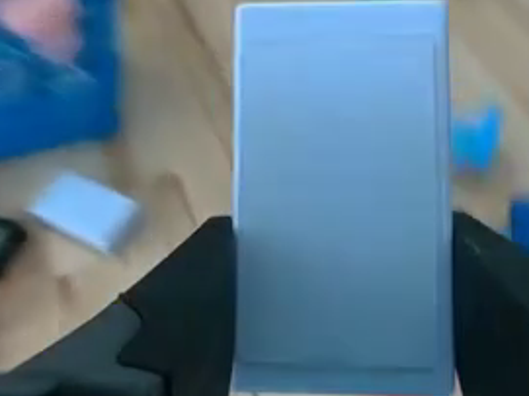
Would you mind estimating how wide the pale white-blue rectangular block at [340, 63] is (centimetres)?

3.4 cm

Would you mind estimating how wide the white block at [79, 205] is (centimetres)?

3.5 cm

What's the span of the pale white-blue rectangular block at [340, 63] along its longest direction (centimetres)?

6.2 cm

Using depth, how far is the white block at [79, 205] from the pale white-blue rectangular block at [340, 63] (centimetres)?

31.6 cm

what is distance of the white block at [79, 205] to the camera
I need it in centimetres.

38.4 cm

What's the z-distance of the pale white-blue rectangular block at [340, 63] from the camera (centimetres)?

10.4 cm

